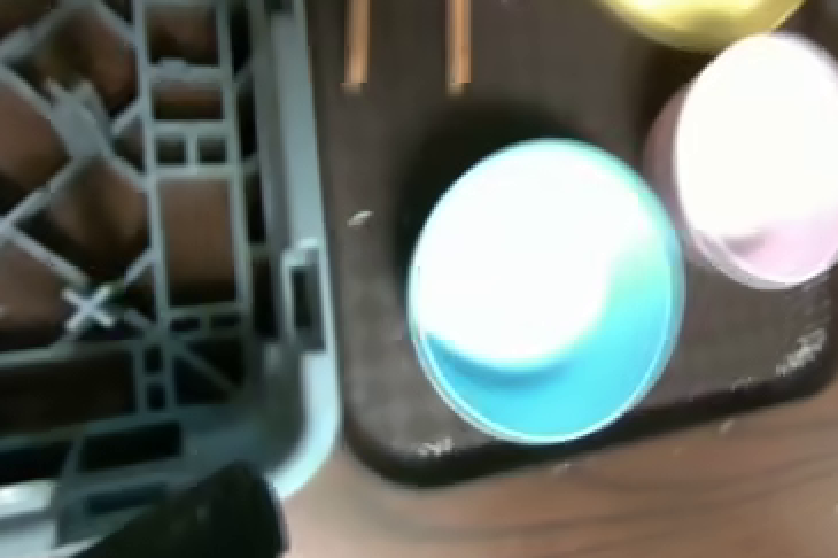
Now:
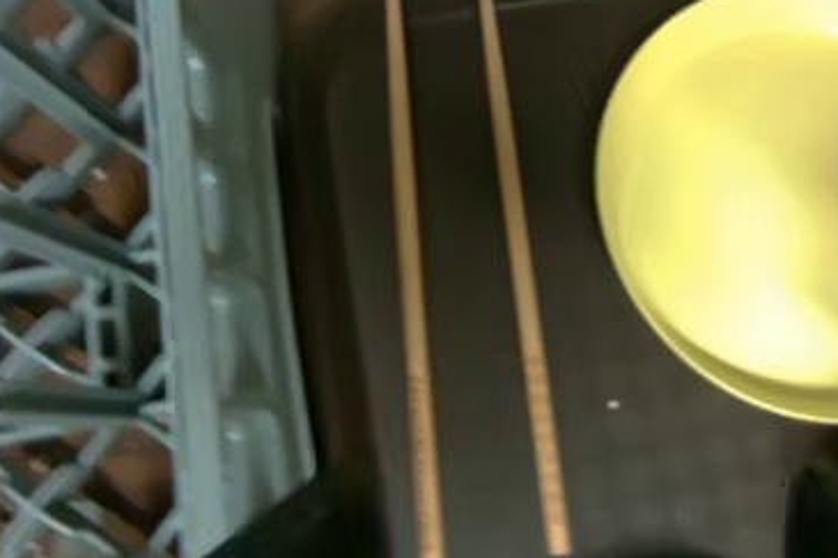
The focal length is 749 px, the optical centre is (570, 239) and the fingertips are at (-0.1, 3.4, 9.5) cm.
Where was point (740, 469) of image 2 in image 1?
[595, 66]
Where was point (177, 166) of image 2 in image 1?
out of view
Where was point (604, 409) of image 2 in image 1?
out of view
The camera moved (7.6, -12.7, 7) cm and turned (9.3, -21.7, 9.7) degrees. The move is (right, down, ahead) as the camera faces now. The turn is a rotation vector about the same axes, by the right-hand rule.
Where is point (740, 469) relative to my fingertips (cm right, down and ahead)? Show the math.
In image 1: (595, 66)
Lens distortion: small
Corrected for the turn = (595, 66) rotated by (-9.3, 21.7, -9.7) degrees = (870, 155)
Disparity in y = 155 - 469 = -314 px
Pixels from centre = 155 - 239 = -84 px
Depth = (focal length * move down - pixels from centre * move ahead) / disparity = (749 * (-12.7) - (-84) * 7) / (-314) = (-9512.3 - (-588)) / (-314) = -8924.3 / (-314) = 28.4 cm
Right of the camera = (x - centre x) * depth / focal length = (740 - 570) * 28.4 / 749 = 6.4 cm
Down from the camera = (y - centre y) * depth / focal length = (469 - 239) * 28.4 / 749 = 8.7 cm
Offset = (right, down, depth) - fingertips = (6.4, 8.7, 28.4) - (-0.1, 3.4, 9.5) = (6.5, 5.3, 18.9) cm
Would closing now pinch that exact spot? no
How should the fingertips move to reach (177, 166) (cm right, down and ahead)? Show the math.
In image 1: out of view, so can't triangulate
Estimated depth: about 19.4 cm
Right of the camera = (x - centre x) * depth / focal length = (177 - 570) * 19.4 / 749 = -10.2 cm
Down from the camera = (y - centre y) * depth / focal length = (166 - 239) * 19.4 / 749 = -1.9 cm
Offset = (right, down, depth) - fingertips = (-10.2, -1.9, 19.4) - (-0.1, 3.4, 9.5) = (-10.1, -5.3, 9.9) cm
Would closing now pinch that exact spot? no
